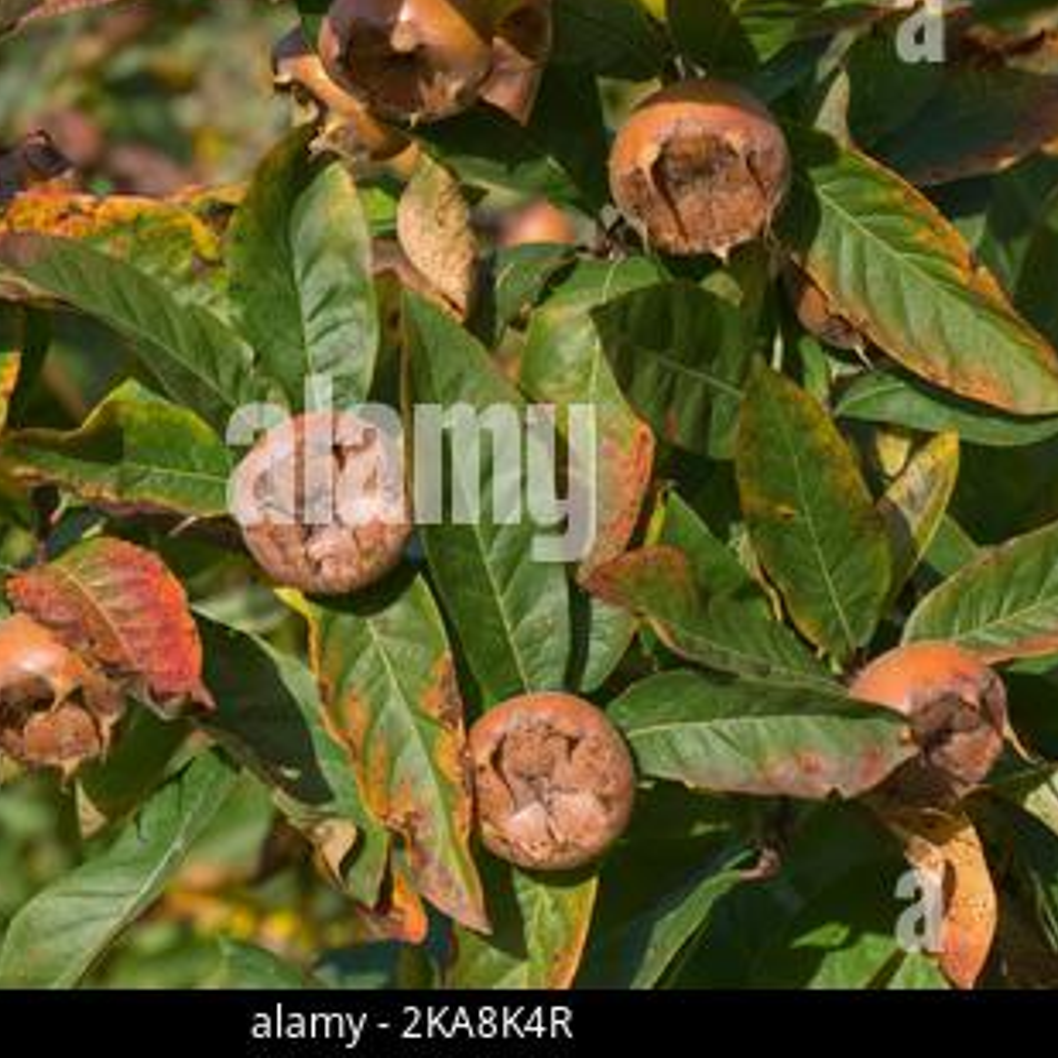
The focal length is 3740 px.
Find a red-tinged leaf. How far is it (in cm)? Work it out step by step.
Position in the image: (405, 734)
Edge pixels: (364, 600), (467, 926)
Apparent size = √((467 − 364)² + (926 − 600)²) = 342 px
Physical size ≈ 7.6 cm
Depth = focal length × physical size / apparent size = 3740 × 7.6 / 342 = 83.1 cm
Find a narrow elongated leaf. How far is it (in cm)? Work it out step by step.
Position in the image: (470, 525)
Edge pixels: (433, 306), (525, 689)
Apparent size = √((525 − 433)² + (689 − 306)²) = 394 px
Physical size ≈ 8.8 cm
Depth = focal length × physical size / apparent size = 3740 × 8.8 / 394 = 83.5 cm
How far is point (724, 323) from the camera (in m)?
0.850
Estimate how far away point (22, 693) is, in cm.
84.6
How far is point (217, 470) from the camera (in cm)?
84.6
